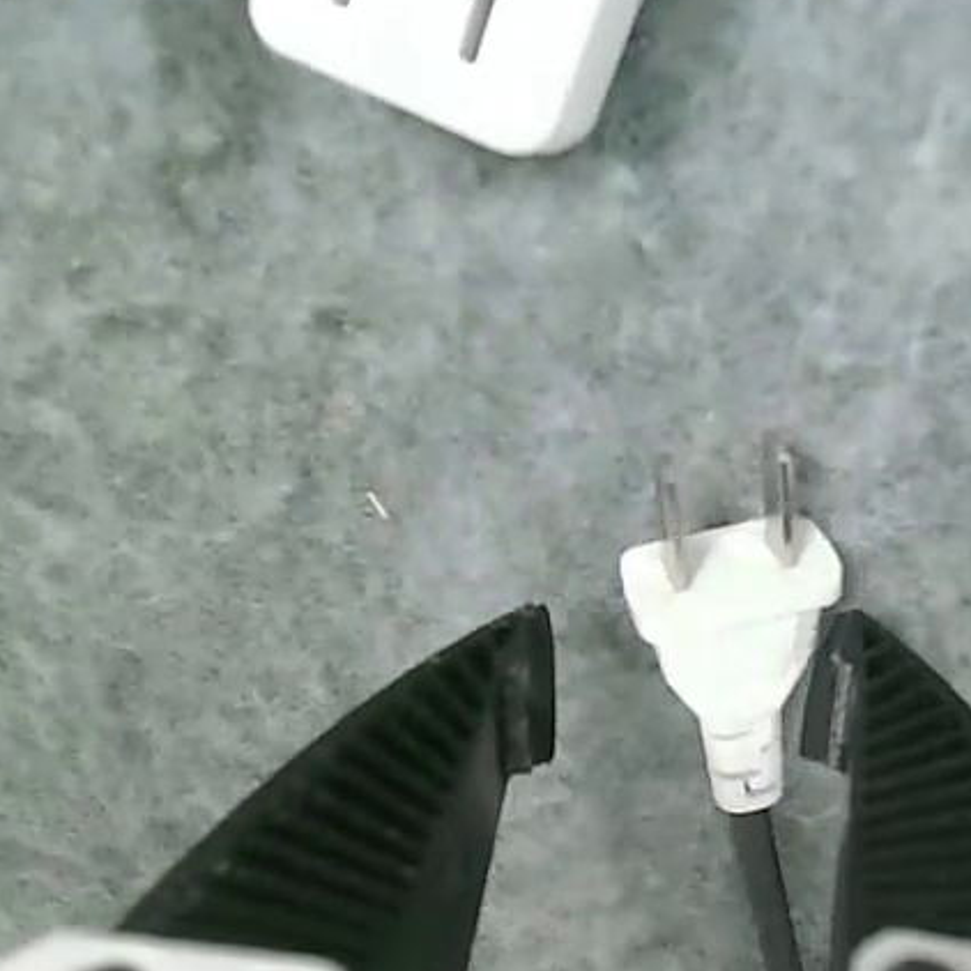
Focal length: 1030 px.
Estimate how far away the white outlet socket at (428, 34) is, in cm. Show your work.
Actual span ≈ 3.4 cm
Edge pixels: (256, 34), (629, 34)
Span in the image = 629 - 256 = 373 px
Distance = focal length · actual span / span in the image = 1030 · 3.4 / 373 = 9.4 cm
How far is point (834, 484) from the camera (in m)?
0.13
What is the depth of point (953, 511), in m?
0.13
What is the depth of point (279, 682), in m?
0.15
